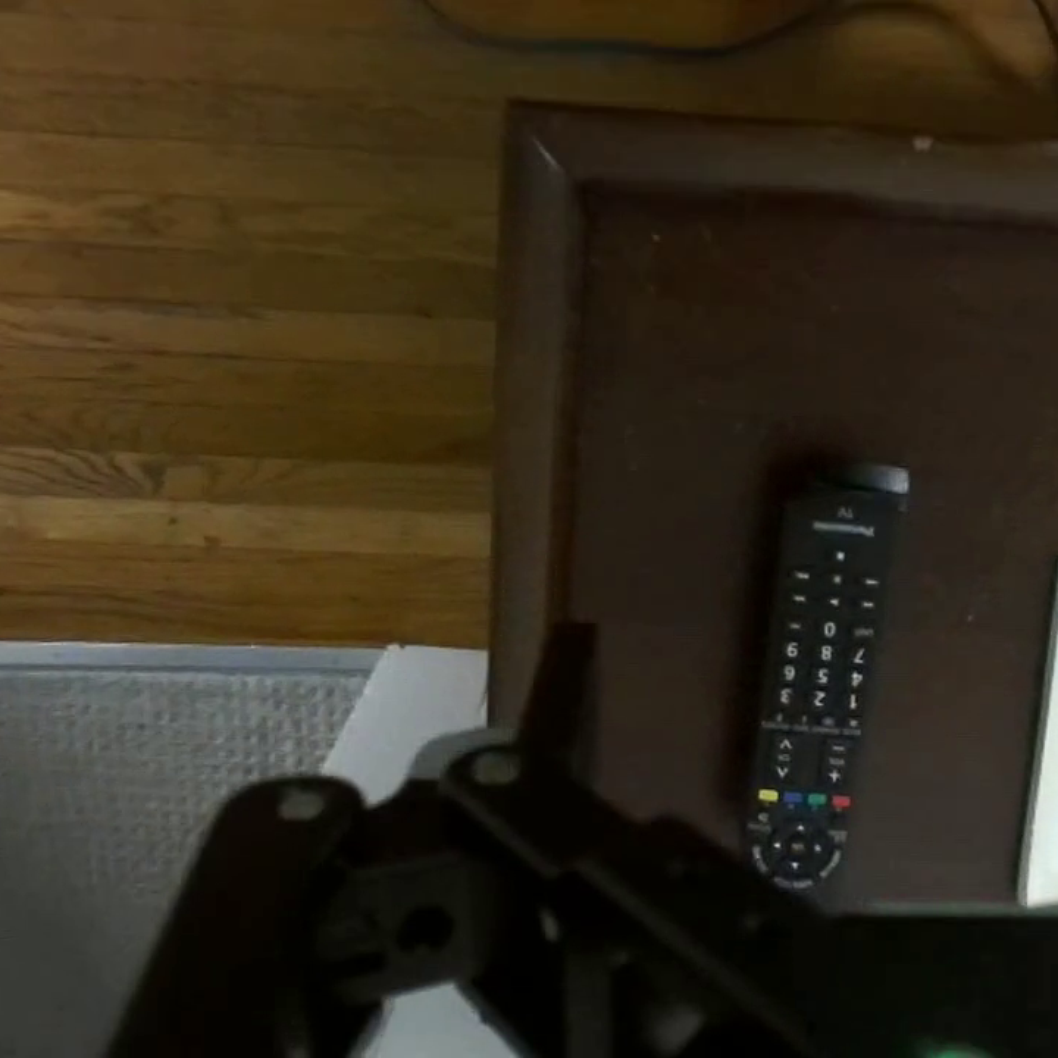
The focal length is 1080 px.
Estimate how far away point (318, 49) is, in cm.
102.6
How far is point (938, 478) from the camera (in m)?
0.480
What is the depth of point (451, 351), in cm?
112.2
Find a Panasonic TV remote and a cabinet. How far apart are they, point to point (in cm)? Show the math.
Panasonic TV remote: pixel (823, 645), depth ~ 45.8 cm
Cabinet: pixel (1057, 368), depth ~ 46.5 cm
Offset across the image ~ 15.7 cm
Depth offset = 46.5 - 45.8 = 0.7 cm
Distance = sqrt(offset across the image**2 + depth offset**2) = sqrt(15.7**2 + 0.7**2) = 15.7 cm
